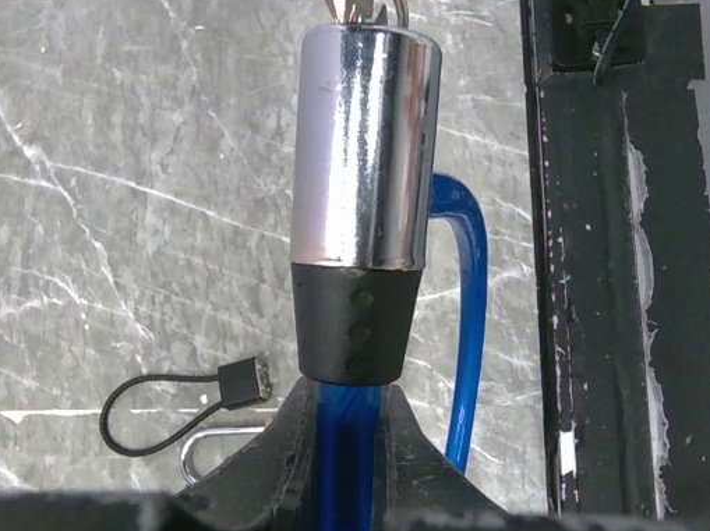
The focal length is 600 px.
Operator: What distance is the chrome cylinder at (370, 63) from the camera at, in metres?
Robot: Estimated at 0.095 metres.
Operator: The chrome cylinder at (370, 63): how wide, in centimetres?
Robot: Approximately 2.3 centimetres.
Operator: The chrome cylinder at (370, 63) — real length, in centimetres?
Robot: 3.8 centimetres end to end.
